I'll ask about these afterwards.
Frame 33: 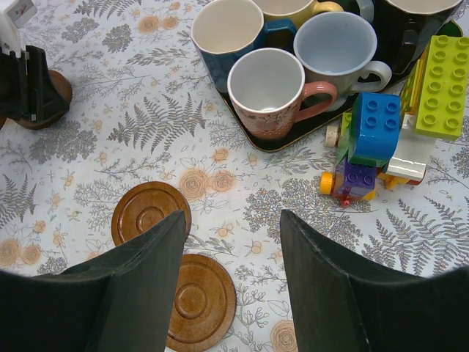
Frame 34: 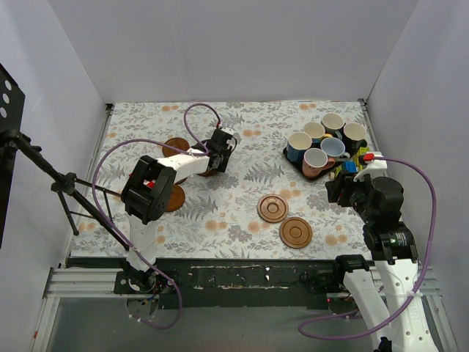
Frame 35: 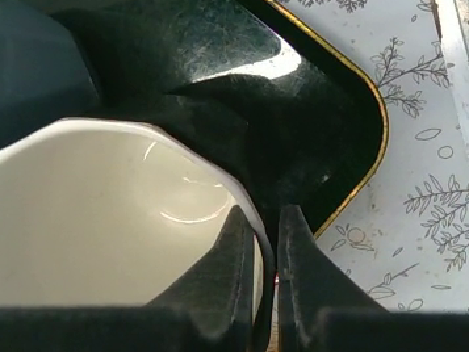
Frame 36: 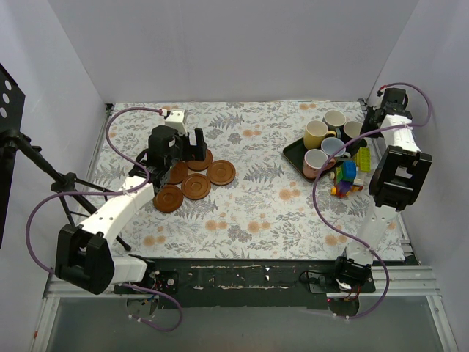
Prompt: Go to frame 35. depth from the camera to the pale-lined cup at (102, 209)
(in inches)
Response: approx. 6.7in

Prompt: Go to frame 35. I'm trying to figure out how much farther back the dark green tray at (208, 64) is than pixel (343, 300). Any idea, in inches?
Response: approx. 5.7in

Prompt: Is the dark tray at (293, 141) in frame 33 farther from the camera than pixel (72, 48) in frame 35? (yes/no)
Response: yes

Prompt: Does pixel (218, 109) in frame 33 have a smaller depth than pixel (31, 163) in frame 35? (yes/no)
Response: no

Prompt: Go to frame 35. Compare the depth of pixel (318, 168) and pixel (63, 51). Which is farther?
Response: pixel (318, 168)

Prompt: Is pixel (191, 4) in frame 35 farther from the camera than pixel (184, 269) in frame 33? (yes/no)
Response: no

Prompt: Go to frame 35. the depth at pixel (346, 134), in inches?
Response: approx. 8.7in

